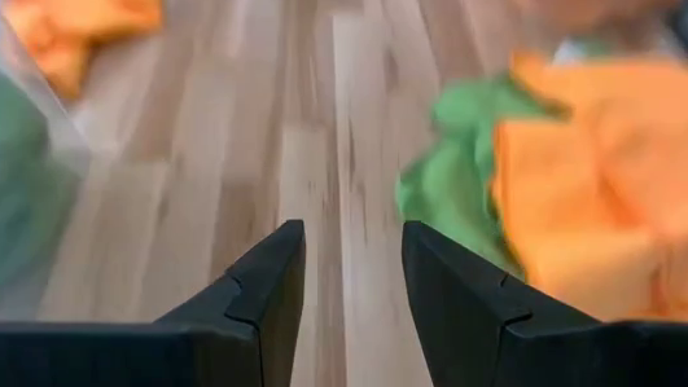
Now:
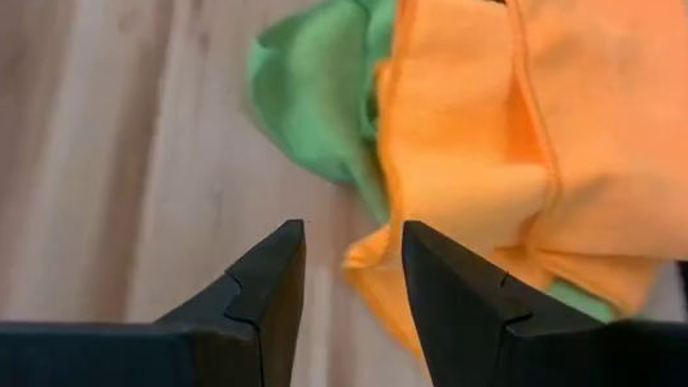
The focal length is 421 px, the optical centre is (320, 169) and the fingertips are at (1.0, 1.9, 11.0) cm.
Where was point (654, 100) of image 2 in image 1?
out of view
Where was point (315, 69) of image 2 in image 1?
[443, 194]
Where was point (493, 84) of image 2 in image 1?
[584, 177]
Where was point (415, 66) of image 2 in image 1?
[517, 175]
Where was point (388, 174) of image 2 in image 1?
[520, 259]
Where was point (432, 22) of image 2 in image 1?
[522, 142]
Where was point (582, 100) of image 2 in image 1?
[666, 175]
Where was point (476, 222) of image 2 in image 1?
[603, 283]
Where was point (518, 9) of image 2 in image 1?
[587, 121]
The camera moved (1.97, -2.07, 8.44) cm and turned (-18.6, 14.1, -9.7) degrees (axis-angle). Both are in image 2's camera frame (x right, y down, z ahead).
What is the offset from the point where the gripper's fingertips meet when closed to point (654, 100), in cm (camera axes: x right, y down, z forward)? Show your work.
Same point in image 1: out of view, so can't triangulate
Depth ≈ 21.0 cm
Right of the camera ≈ 16.9 cm
Down from the camera ≈ -3.5 cm
From the fingertips = (right, down, depth) - fingertips = (16.9, -3.5, 21.0) - (1.0, 1.9, 11.0) = (15.9, -5.4, 10.0) cm
Between the fingers? no
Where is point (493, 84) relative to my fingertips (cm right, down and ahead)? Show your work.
Same point in image 1: (584, 177)
Lens distortion: small, but there's too little parallax to triangulate reliably
Depth ≈ 19.6 cm
Right of the camera = (x - centre x) × depth / focal length = (493 - 320) × 19.6 / 421 = 8.1 cm
Down from the camera = (y - centre y) × depth / focal length = (84 - 169) × 19.6 / 421 = -4.0 cm
From the fingertips = (right, down, depth) - fingertips = (8.1, -4.0, 19.6) - (1.0, 1.9, 11.0) = (7.1, -5.9, 8.6) cm
Between the fingers? no
